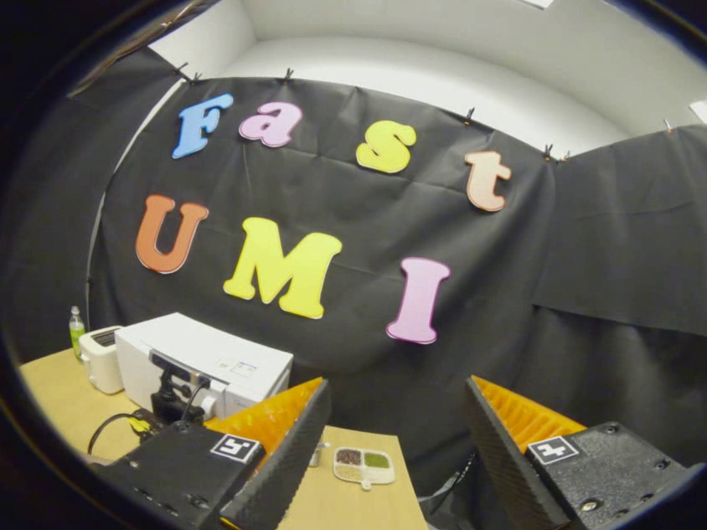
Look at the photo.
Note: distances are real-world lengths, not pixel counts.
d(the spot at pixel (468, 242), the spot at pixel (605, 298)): 53.0 cm
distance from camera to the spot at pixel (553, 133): 95.5 cm
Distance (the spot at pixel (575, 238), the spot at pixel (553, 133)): 76.8 cm
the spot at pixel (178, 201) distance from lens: 85.6 cm
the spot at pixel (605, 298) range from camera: 51.1 cm
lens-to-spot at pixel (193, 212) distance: 84.9 cm
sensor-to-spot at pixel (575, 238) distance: 72.0 cm
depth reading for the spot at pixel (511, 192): 91.0 cm
